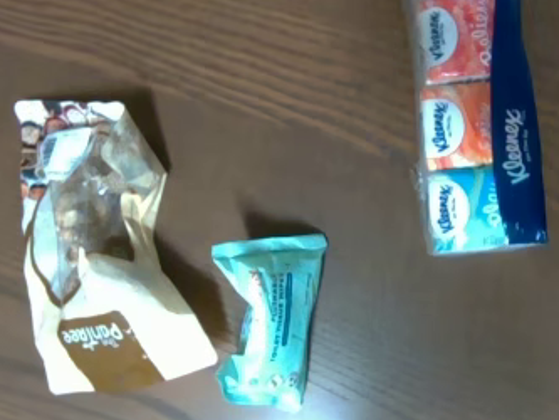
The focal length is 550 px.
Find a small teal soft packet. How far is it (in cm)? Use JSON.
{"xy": [272, 267], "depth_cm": 36.9}
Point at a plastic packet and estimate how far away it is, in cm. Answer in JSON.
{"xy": [477, 133], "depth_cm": 33.8}
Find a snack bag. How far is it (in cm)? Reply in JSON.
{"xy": [116, 326], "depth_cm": 38.0}
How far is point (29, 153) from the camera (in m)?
0.427
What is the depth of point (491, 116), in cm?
33.6
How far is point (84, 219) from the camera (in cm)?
39.2
